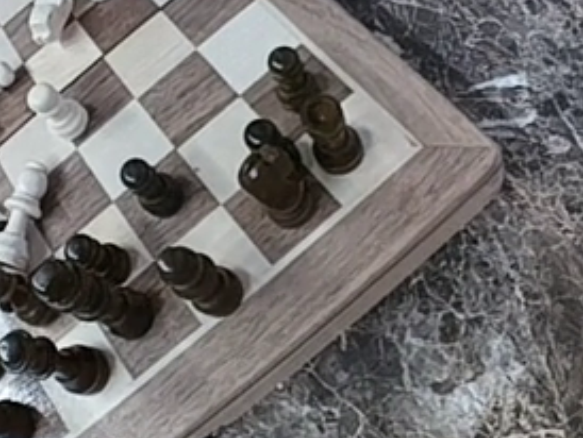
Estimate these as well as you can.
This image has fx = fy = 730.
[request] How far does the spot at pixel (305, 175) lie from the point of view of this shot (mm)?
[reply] Approx. 236 mm
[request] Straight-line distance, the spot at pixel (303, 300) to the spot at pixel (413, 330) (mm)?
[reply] Approx. 42 mm
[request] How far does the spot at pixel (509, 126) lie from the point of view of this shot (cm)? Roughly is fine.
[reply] Approx. 26 cm
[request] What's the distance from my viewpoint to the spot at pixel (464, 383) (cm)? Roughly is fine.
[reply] Approx. 24 cm
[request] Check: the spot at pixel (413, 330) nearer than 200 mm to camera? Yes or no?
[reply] No
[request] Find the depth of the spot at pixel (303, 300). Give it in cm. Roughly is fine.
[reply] Approx. 24 cm
